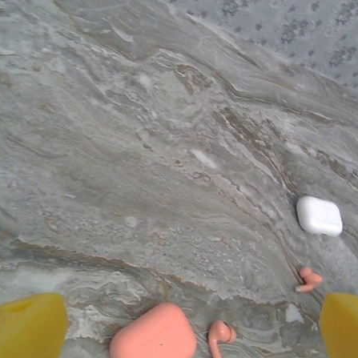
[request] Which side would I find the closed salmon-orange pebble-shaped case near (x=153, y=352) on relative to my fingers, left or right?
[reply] left
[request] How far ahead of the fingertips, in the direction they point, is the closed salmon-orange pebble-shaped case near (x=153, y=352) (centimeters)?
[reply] 7.1 centimeters
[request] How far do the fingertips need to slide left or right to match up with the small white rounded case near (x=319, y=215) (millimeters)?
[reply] right 147 millimeters
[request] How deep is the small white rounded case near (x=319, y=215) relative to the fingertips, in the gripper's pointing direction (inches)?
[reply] 9.4 inches
